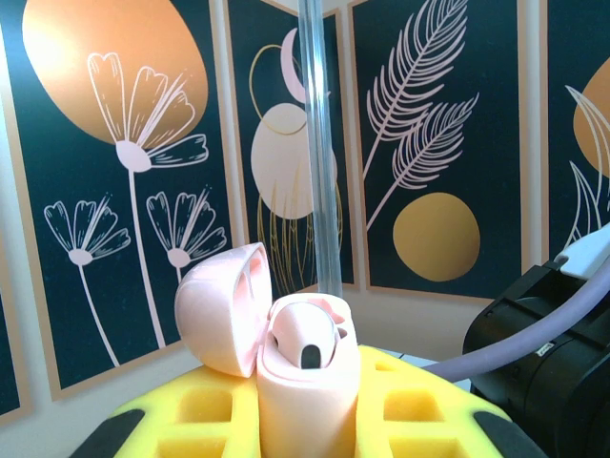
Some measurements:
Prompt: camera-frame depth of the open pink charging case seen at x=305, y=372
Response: 66 mm or so.

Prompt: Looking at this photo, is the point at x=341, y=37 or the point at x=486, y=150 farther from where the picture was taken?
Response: The point at x=341, y=37 is the more distant one.

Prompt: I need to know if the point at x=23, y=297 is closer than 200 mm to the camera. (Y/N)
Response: N

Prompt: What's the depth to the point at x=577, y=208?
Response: Roughly 606 mm from the viewpoint.

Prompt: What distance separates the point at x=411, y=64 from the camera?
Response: Depth: 738 mm.

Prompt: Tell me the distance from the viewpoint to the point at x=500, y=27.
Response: The camera is 636 mm from the point at x=500, y=27.

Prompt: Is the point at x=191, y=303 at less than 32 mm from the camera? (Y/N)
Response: N

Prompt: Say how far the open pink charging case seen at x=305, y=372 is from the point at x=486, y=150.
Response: Approximately 716 mm.

